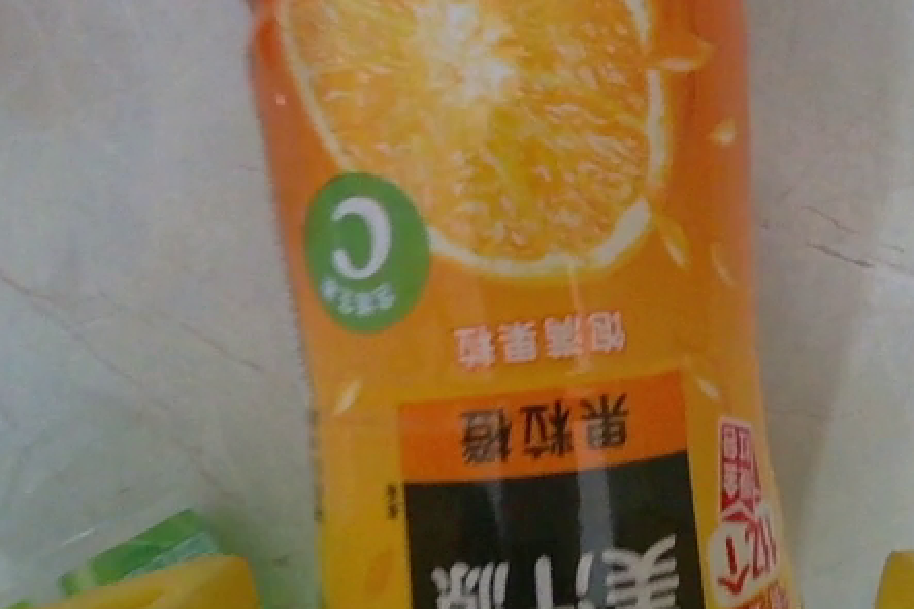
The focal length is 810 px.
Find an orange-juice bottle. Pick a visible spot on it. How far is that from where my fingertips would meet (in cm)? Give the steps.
Where the fingertips would meet: pixel (564, 597), depth ≈ 9.3 cm
Orange-juice bottle: pixel (520, 310), depth ≈ 7.6 cm
Ahead = object depth - fingertip depth = 7.6 - 9.3 = -1.7 cm
Right of the fingertips ≈ -0.4 cm
Down from the fingertips ≈ -3.3 cm
Total distance = sqrt(ahead^2 + right^2 + down^2) = sqrt((-1.7)^2 + (-0.4)^2 + (-3.3)^2) = 3.7 cm
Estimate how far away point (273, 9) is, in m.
0.080
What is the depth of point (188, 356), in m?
0.146
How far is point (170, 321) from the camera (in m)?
0.147
